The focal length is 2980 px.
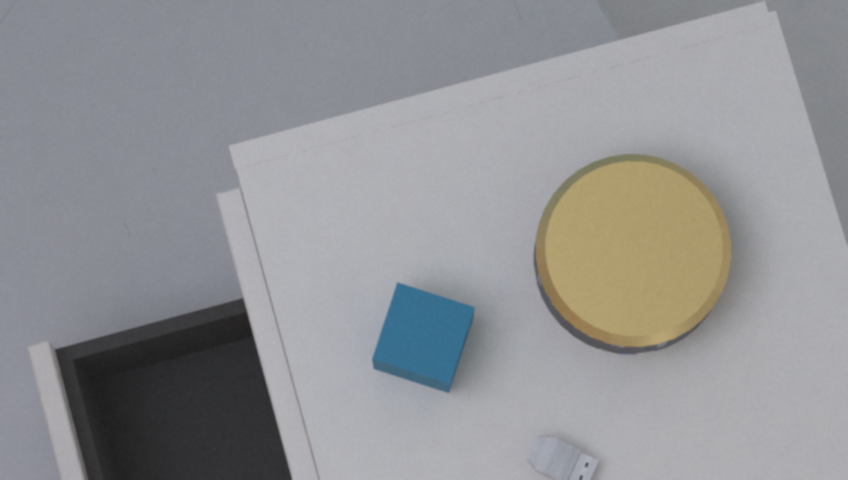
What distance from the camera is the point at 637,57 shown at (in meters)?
1.339

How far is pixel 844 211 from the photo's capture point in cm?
237.1

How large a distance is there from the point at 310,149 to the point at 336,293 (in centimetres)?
6.6

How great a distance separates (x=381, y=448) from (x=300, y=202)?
0.380 feet

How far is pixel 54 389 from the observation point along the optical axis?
1.601 meters

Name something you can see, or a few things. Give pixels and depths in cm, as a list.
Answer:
- cube (423,337): 128.3 cm

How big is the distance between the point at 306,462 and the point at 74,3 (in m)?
0.535

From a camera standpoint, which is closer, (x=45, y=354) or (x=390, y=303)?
(x=390, y=303)

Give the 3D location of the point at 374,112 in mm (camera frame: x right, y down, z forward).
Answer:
(-22, -57, 1335)

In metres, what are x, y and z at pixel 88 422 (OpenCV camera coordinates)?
(-0.183, 0.099, 1.621)

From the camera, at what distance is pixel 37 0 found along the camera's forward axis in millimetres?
1775

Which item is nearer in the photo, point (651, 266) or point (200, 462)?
point (651, 266)

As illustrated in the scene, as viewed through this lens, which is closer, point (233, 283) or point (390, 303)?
point (390, 303)

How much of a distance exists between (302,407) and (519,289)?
109mm

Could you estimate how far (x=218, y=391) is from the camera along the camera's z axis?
5.647 feet

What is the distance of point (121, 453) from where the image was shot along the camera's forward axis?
171.5cm

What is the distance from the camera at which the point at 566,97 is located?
4.385 ft

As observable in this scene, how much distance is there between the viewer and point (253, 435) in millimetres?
1717
